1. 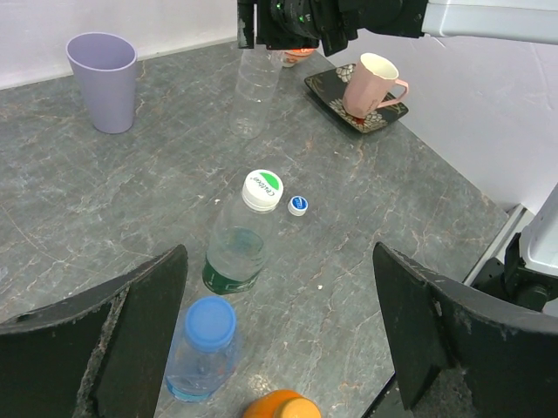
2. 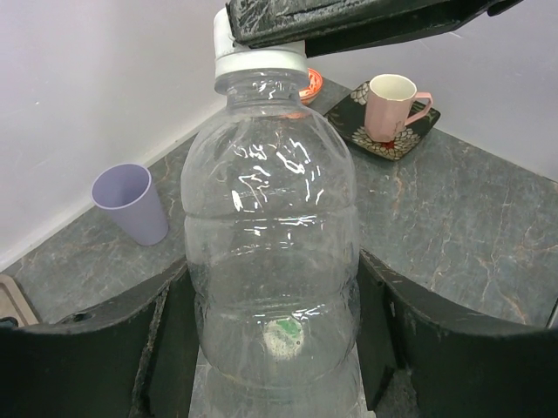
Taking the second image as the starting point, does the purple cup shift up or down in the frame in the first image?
Up.

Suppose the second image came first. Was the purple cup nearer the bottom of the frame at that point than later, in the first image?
Yes.

